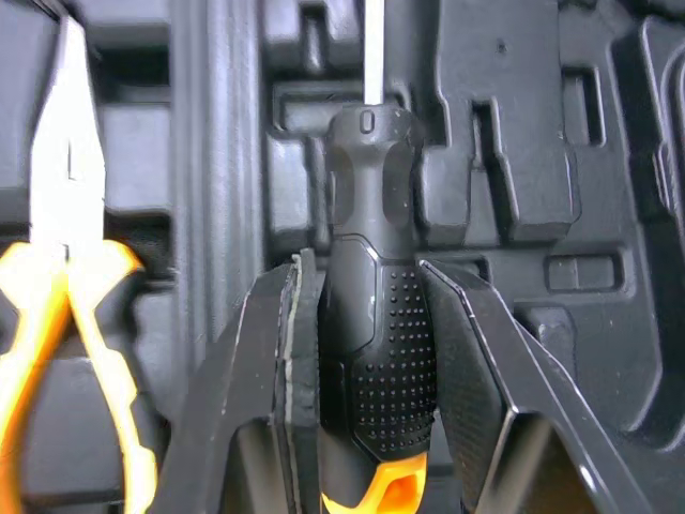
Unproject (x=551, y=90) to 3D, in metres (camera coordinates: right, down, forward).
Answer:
(0.067, -0.053, 0.133)

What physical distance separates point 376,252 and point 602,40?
12.7 centimetres

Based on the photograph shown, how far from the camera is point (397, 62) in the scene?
137 millimetres

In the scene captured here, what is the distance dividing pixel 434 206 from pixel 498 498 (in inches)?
3.25

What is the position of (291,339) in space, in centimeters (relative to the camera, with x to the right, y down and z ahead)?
(-0.8, 1.3, 6.4)

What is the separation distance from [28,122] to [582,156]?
0.17 meters

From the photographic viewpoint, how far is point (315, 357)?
0.06 metres

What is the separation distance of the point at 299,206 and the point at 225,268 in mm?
27

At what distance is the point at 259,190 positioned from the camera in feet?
0.39

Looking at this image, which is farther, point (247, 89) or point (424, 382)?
point (247, 89)

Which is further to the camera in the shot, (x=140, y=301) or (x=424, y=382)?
(x=140, y=301)

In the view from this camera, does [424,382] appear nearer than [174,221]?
Yes

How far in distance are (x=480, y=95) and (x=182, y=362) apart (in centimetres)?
11.8

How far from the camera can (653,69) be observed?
0.451ft

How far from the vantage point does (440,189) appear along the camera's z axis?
0.418ft

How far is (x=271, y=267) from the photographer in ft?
0.40

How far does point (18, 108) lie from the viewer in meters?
0.12

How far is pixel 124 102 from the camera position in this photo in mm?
130

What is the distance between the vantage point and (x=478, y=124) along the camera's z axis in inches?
5.29

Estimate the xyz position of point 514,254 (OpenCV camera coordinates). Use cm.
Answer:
(5.6, -0.1, 13.6)

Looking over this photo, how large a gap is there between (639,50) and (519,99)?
4.9cm
